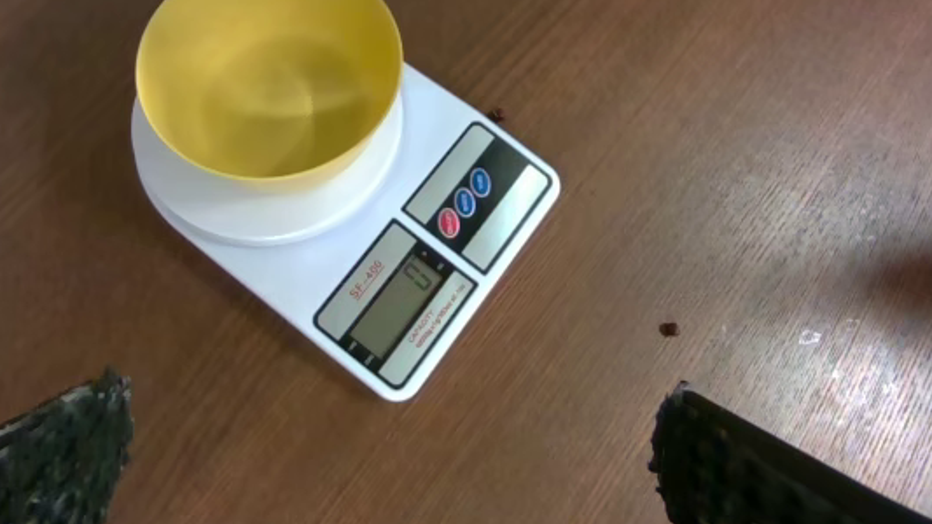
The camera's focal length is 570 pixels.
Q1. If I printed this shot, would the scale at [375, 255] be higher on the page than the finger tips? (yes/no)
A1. yes

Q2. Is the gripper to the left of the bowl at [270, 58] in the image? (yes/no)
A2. no

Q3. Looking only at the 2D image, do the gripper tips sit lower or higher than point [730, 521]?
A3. higher

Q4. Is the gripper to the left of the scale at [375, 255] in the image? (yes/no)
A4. no

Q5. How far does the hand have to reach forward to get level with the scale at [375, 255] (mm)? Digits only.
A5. 181

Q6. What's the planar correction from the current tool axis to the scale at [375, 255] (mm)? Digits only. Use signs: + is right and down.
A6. -13, 74

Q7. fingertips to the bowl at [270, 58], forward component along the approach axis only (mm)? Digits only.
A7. 239

